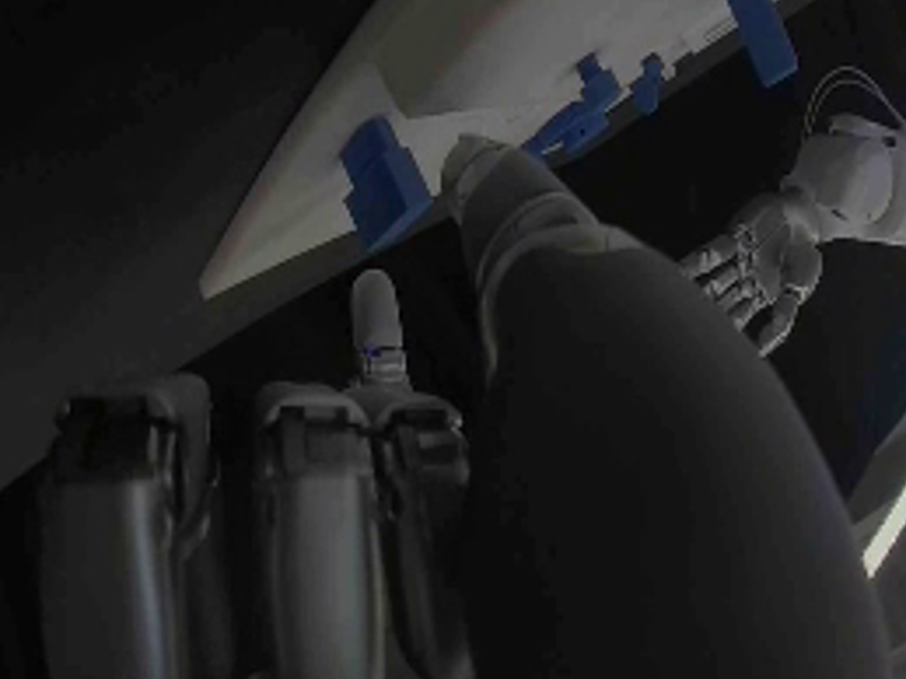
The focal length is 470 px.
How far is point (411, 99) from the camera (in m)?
0.093
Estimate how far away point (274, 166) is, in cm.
11.5
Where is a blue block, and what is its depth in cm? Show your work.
Pixel: (393, 194)
Edge pixels: (346, 198), (415, 163)
Span in pixels = √((415 − 346)² + (198 − 163)²) = 77 px
True span ≈ 2.2 cm
Distance = focal length × true span / span in pixels = 470 × 2.2 / 77 = 13.4 cm
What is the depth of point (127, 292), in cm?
11.9
